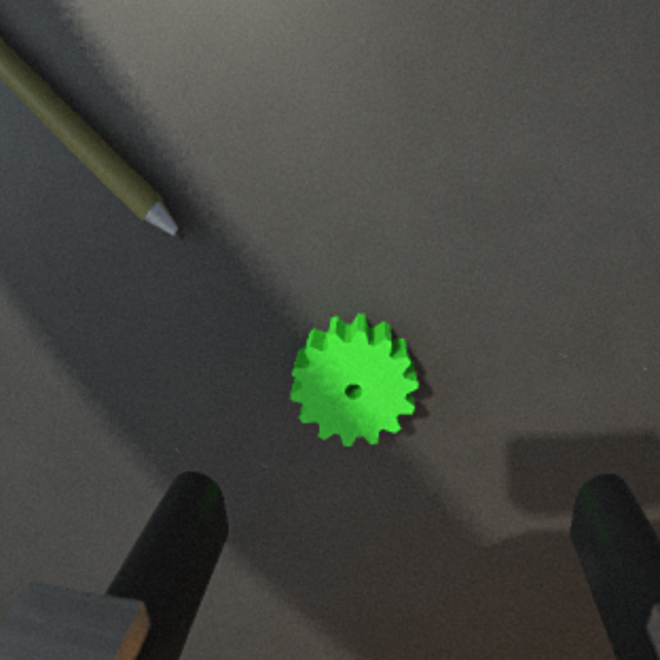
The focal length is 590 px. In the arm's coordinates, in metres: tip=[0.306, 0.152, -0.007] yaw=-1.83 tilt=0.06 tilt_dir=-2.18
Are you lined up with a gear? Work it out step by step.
Gear: at (347, 367)
Going straight down, the gripper lands at: (389, 405)
Offset right in the image ≈ -0.014 m
Offset up in the image ≈ 0.014 m
Image right, in the arm's axes = (cos(yaw), sin(yaw)) = (cos(-1.83), sin(-1.83)) = (-0.256, -0.967)
Image up, in the arm's axes = (-sin(yaw), cos(yaw)) = (0.967, -0.256)
Move = offset right × image right + offset up × image up = -0.014 × (-0.256, -0.967) + 0.014 × (0.967, -0.256) = (0.017, 0.010) m
Target = tip + move = (0.306, 0.152) + (0.017, 0.010) = (0.323, 0.162) m
Length of the move = √(0.017² + 0.010²) = 0.01972 m
Lined up (within 0.02 m)? 0.01972 < 0.02, so yes
